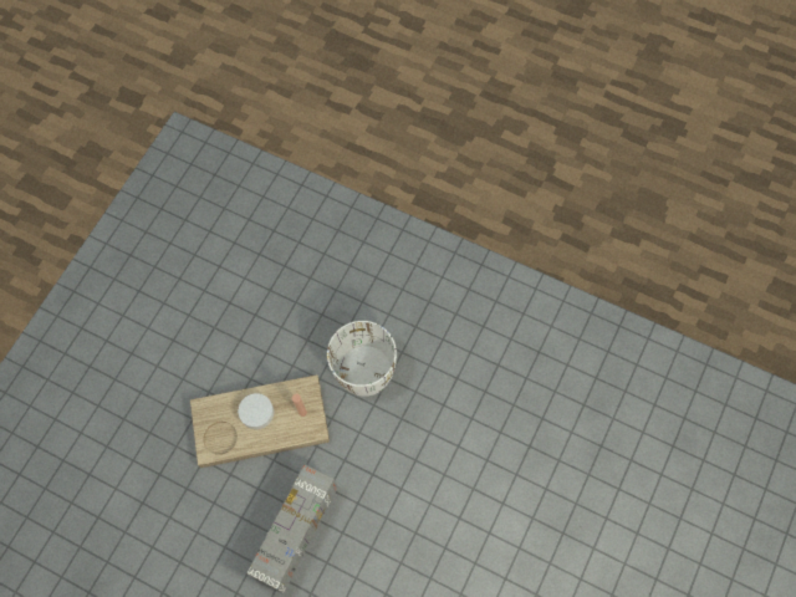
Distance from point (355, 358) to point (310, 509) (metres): 0.194 m
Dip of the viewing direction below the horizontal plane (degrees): 68°
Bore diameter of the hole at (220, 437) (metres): 0.039 m
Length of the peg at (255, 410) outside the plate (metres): 0.013 m
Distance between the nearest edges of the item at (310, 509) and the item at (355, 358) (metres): 0.097 m
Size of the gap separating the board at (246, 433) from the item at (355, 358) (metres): 0.020 m
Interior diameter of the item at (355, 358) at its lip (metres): 0.074 m
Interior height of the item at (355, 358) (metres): 0.061 m
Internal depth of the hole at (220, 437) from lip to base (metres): 0.006 m
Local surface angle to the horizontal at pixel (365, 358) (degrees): 0°
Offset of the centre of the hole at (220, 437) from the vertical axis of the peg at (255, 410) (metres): 0.049 m
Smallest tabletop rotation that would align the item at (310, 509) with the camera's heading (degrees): 30°
